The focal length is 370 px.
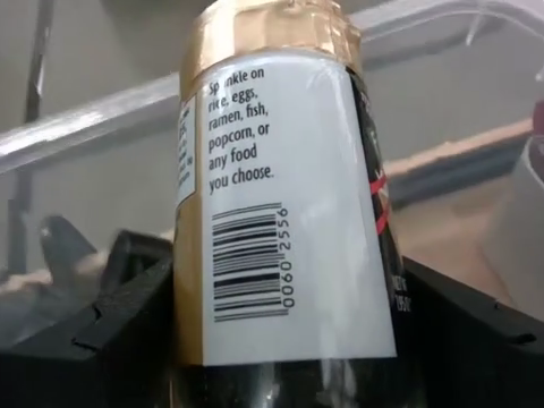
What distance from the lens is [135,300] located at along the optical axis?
0.076 m

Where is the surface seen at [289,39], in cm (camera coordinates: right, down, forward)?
(0.4, -4.1, 9.3)

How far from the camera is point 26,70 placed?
187.2 centimetres

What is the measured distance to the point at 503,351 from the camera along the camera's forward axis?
0.065m

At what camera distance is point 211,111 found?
3.55 inches

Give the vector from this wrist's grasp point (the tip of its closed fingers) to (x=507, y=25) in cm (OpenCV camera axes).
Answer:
(9.0, -9.0, 4.1)

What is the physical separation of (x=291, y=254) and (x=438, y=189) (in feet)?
0.765

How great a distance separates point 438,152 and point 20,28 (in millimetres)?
2675

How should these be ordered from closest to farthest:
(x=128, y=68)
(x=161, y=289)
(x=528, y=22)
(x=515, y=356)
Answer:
(x=515, y=356) → (x=161, y=289) → (x=528, y=22) → (x=128, y=68)

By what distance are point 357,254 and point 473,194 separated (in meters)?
0.232

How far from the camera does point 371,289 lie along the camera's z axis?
0.076 m

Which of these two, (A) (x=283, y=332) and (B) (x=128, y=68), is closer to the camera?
(A) (x=283, y=332)

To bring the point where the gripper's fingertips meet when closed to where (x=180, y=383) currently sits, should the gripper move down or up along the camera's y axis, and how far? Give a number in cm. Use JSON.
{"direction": "down", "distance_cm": 1.9}

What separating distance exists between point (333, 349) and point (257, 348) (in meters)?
0.014

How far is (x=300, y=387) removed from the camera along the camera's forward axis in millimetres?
68

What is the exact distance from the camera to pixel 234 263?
7.7 centimetres

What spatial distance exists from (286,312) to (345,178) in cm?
3.2

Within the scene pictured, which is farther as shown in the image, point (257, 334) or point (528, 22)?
point (528, 22)

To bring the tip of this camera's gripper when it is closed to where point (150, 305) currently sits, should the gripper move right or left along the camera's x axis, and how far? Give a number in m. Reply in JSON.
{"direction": "left", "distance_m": 0.030}

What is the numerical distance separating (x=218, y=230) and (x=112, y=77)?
197.3 centimetres

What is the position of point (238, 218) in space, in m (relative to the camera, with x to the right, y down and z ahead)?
(-0.007, 0.003, 0.079)

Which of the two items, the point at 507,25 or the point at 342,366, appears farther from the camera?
the point at 507,25

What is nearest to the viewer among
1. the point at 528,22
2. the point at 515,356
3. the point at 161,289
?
the point at 515,356

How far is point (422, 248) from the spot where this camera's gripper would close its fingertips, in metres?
0.173

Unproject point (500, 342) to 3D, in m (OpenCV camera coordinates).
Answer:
(0.039, 0.024, 0.066)

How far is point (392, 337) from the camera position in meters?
0.076

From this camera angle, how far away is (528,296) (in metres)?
0.223
